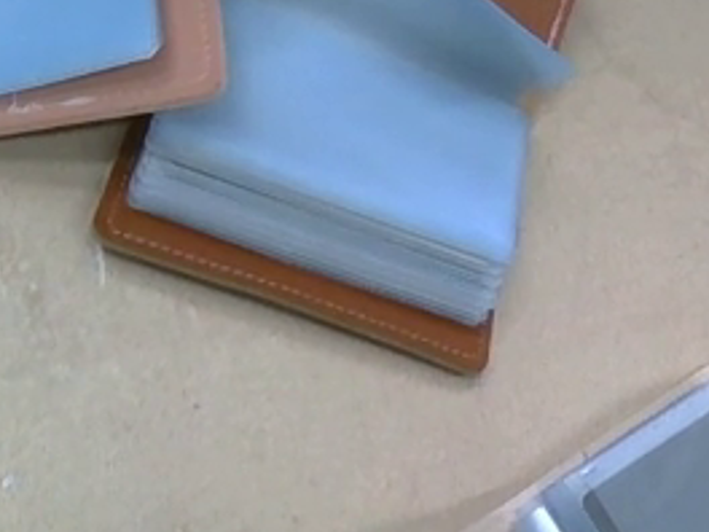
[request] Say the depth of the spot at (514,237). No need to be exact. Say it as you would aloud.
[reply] Twelve inches.
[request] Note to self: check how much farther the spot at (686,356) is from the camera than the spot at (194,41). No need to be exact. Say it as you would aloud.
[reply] Two inches.
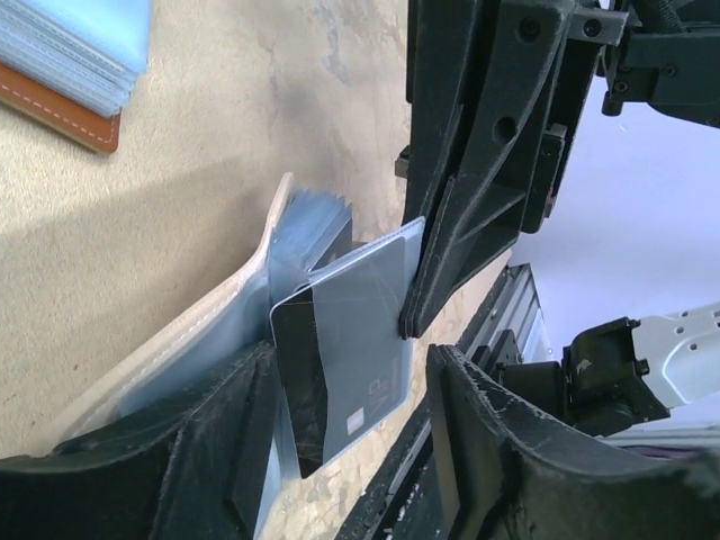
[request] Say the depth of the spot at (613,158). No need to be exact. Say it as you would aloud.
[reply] Twenty-five inches.
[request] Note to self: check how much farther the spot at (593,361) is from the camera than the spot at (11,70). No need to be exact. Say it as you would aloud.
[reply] Eleven inches.
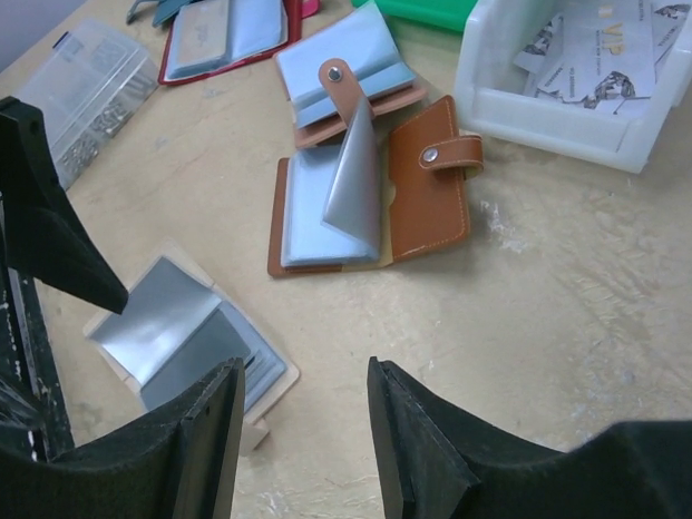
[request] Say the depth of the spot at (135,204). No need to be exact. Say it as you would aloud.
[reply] Eighteen inches.
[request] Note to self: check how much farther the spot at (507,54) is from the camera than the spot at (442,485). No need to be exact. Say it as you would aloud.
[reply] Eleven inches.
